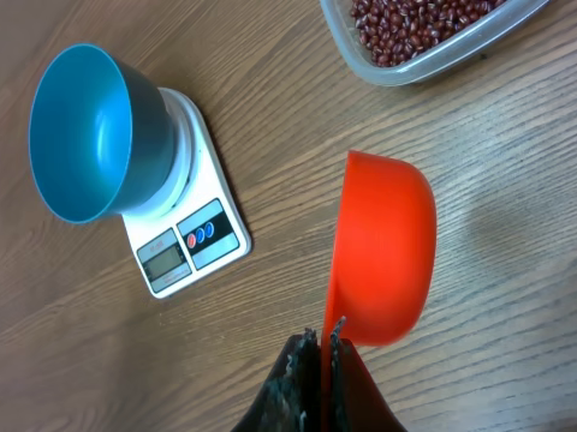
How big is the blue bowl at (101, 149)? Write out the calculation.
True size ≈ 16.1 cm
Opposite edges: (73, 45), (120, 213)
Size in pixels = √((120 - 73)² + (213 - 45)²) = 174 px
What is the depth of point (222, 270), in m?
0.41
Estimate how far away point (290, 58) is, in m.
0.37
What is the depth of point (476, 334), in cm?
29.6
